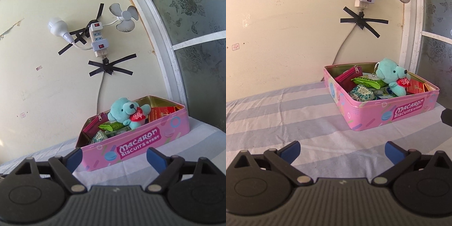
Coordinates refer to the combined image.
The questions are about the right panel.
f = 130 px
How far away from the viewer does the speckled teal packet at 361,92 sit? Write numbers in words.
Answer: Thirty-one centimetres
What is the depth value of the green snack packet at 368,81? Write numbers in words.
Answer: Thirty-three centimetres
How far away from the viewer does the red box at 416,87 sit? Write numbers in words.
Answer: Thirty-six centimetres
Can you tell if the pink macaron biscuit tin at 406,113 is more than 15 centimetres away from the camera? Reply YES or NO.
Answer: YES
